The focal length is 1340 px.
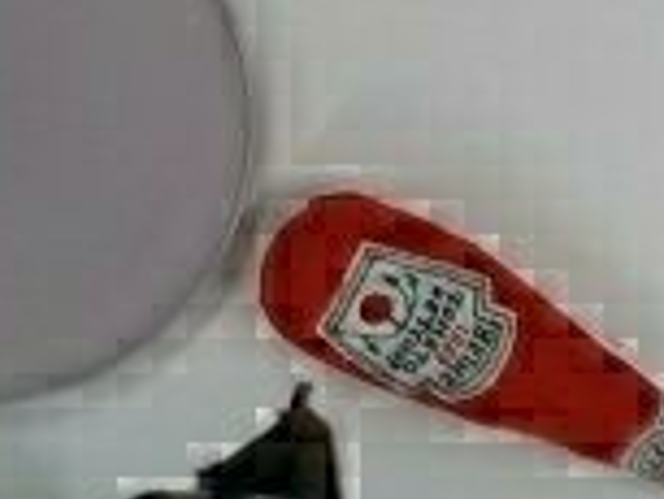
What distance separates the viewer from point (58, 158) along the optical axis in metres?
0.58

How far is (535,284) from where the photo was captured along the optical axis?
606 mm

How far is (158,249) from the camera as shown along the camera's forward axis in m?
0.58

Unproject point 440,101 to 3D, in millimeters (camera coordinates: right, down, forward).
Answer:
(48, -66, 601)

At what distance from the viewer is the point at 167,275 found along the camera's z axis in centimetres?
58.5

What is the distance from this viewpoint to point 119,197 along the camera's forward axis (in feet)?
1.91

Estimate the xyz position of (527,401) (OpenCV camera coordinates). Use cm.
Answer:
(8.1, 6.3, 56.4)

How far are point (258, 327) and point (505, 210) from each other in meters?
0.12

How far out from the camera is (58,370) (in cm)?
58.4

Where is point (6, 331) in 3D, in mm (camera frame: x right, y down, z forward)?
(-142, 36, 580)

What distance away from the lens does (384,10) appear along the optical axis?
0.60 meters

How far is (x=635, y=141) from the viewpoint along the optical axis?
61.1cm

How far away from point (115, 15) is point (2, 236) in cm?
10.9

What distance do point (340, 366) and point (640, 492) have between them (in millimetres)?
155

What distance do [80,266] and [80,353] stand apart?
3.8 cm

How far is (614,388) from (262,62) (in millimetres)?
206

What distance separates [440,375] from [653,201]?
13.4cm

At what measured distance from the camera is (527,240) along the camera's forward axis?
60.5cm
